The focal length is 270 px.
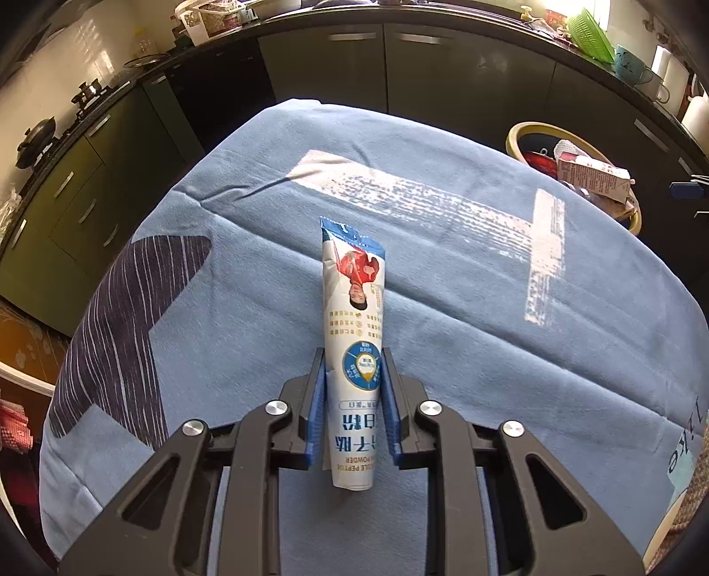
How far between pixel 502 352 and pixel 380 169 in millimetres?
148

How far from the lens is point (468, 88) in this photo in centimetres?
47.7

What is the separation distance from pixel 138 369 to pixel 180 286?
0.213 ft

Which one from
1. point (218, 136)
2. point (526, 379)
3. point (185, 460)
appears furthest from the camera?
point (218, 136)

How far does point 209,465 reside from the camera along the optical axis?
6.0 cm

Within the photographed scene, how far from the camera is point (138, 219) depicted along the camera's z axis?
1171mm

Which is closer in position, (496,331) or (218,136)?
(496,331)

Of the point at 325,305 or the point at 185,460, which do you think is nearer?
the point at 185,460

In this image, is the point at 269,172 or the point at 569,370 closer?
the point at 569,370

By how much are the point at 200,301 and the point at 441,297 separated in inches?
5.57

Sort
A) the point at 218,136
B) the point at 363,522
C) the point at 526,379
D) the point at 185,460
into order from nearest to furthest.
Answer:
the point at 185,460 < the point at 363,522 < the point at 526,379 < the point at 218,136

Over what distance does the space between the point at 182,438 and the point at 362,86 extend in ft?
2.664

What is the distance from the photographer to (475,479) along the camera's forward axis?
0.159ft

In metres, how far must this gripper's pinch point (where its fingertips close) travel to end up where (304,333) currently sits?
0.028

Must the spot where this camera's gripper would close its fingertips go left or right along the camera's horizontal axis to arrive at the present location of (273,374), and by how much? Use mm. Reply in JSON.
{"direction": "left", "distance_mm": 40}

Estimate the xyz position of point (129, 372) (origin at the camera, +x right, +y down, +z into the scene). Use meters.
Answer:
(-0.149, 0.055, 0.131)

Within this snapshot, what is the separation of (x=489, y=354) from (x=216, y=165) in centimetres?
23.2

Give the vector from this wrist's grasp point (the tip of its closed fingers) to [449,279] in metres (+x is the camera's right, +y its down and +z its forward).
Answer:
(0.054, -0.041, 0.014)

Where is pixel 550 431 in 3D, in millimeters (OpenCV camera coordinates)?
(104, 74, 100)

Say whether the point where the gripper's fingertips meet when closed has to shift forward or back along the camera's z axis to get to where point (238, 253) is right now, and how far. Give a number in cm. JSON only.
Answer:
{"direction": "forward", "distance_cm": 3.1}

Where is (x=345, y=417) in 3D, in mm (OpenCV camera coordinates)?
(-2, 49, 98)

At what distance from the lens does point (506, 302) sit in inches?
5.29

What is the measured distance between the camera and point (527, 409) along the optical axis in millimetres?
108

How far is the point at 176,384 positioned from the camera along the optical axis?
0.130m

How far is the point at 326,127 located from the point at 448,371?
0.691ft

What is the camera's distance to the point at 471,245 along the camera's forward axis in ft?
0.501

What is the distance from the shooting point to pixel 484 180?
17.6 centimetres
